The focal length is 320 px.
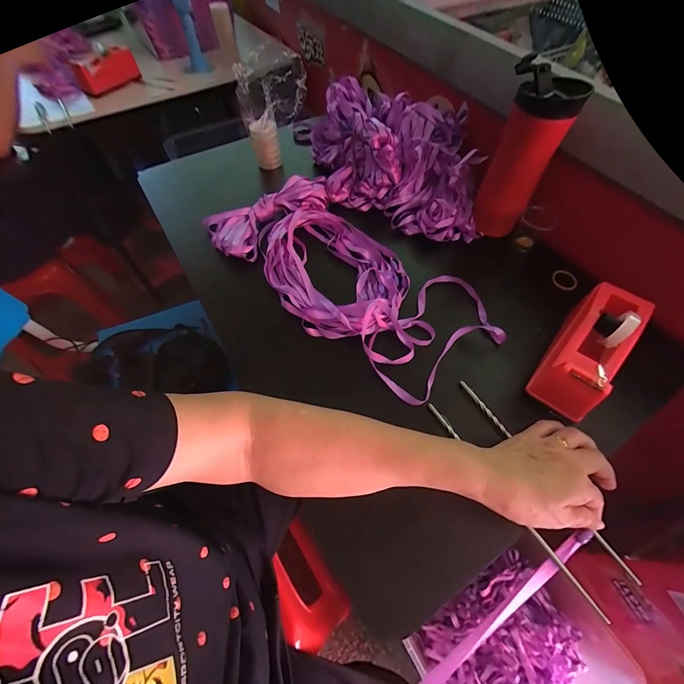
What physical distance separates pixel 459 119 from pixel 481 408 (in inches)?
20.92

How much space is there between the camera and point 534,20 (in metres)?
1.067

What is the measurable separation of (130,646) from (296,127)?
861mm

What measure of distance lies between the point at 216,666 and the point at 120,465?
8.59 inches

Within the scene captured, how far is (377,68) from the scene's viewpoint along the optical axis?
850 millimetres

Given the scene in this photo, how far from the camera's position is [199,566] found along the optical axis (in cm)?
29.8

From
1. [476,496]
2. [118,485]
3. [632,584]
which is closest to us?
[118,485]

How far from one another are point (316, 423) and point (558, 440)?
238 mm

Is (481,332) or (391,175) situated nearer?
(481,332)

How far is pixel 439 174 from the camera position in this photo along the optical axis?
0.538 metres

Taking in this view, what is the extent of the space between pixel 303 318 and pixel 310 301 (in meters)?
0.030

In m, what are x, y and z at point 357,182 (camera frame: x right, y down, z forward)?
(0.028, -0.287, 0.577)

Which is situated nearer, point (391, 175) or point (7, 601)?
point (7, 601)

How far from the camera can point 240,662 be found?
0.310 metres

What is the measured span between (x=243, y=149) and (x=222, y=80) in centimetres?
55.2

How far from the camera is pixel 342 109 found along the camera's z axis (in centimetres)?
59.5

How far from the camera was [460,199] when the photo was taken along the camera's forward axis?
51.0 cm

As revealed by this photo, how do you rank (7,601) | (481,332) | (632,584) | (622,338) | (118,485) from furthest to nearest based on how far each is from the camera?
1. (632,584)
2. (481,332)
3. (622,338)
4. (118,485)
5. (7,601)

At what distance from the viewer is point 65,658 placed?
0.176 meters

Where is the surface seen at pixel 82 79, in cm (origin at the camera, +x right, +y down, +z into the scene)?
(-73.3, -74.3, 90.7)

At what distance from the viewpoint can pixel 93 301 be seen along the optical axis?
122.7cm

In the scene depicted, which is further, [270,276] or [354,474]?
[270,276]

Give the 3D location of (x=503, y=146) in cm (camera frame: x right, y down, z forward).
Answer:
(21.4, -25.9, 42.5)
